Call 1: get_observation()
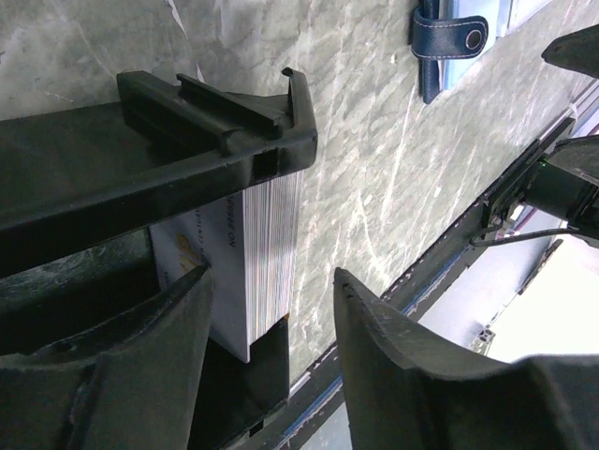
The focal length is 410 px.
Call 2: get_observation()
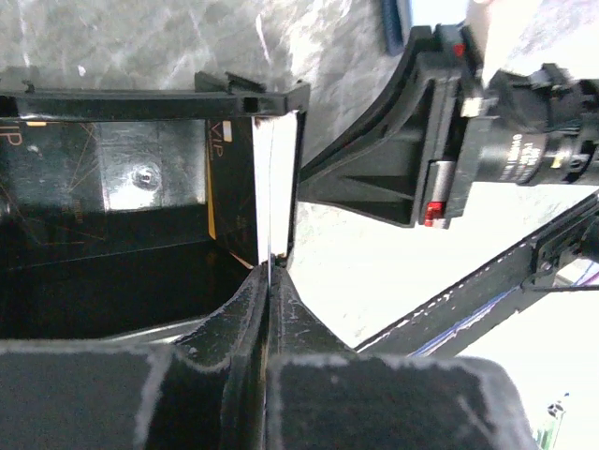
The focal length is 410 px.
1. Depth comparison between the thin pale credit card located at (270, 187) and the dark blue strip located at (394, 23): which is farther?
The dark blue strip.
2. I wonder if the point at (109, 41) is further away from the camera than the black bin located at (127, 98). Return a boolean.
True
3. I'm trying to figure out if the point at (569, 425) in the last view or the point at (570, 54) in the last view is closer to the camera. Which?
The point at (570, 54) in the last view.
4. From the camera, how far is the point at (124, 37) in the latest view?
8.1 in.
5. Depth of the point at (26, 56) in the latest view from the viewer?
7.5 in.
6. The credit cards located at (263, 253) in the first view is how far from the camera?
5.6 in.
